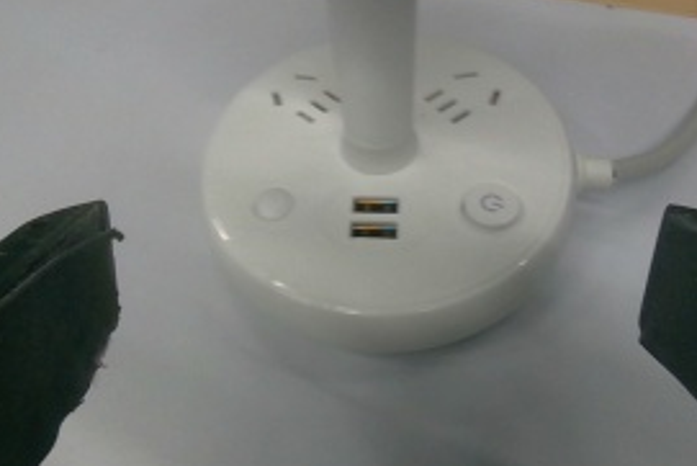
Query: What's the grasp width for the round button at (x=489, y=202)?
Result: 1.6 cm
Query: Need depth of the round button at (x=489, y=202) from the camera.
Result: 15.8 cm
